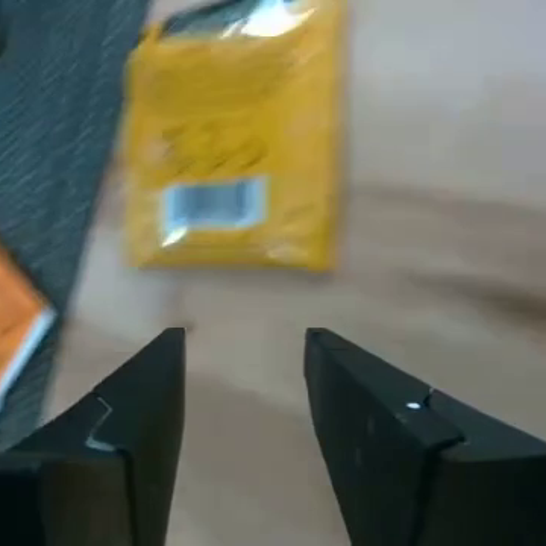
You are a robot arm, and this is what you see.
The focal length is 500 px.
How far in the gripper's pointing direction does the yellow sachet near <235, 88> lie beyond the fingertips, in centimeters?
Counting only the direction the gripper points, the yellow sachet near <235, 88> is ahead of the jaw tips by 4.4 centimeters.
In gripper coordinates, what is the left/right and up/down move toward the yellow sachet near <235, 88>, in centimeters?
The sideways and vertical offset from the gripper's axis to the yellow sachet near <235, 88> is 0.3 centimeters left and 5.5 centimeters up.
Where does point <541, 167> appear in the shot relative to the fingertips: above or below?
Point <541, 167> appears above the fingertips in the shot.
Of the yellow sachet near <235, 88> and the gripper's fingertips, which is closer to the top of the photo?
The yellow sachet near <235, 88> is closer to the top edge than the gripper's fingertips.
